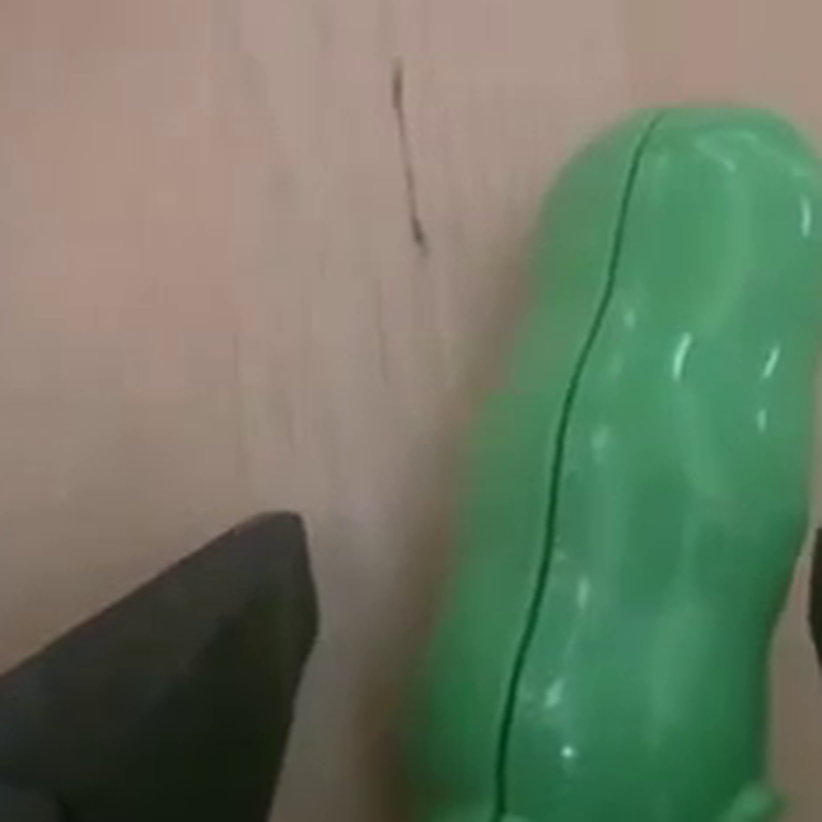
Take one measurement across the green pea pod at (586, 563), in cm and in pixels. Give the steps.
Physical size ~ 2.8 cm
Endpoints: (460, 548), (786, 588)
Size in pixels = sqrt((786 - 460)**2 + (588 - 548)**2) = 328 px
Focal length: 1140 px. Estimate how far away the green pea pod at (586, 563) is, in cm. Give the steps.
Depth = focal length * physical size / size in pixels = 1140 * 2.8 / 328 = 9.7 cm
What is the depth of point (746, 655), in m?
0.093
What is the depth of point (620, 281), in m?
0.095
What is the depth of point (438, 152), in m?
0.121
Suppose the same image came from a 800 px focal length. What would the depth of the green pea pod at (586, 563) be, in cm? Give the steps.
Depth = focal length * physical size / size in pixels = 800 * 2.8 / 328 = 6.8 cm
